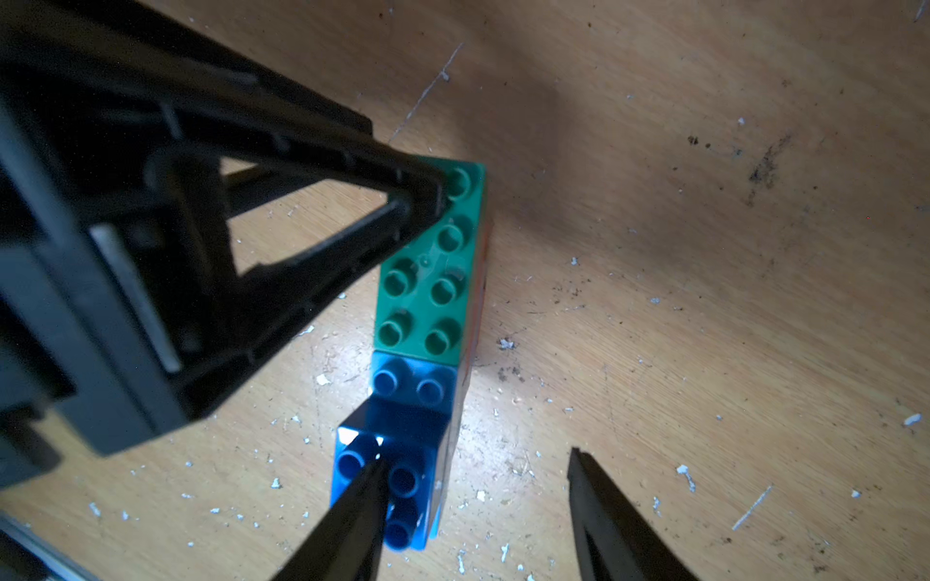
**Sweeping a ruler's edge bottom-to-top across the picture, which object does it meet first, the dark-blue brick at pixel column 412, row 427 or the green toy block at pixel column 427, row 301?**
The dark-blue brick.

**Viewing this photo on a small screen that starts at the top and scrolls down, which of the dark-blue brick at pixel column 412, row 427 or the green toy block at pixel column 427, row 301 comes into view last?**
The dark-blue brick.

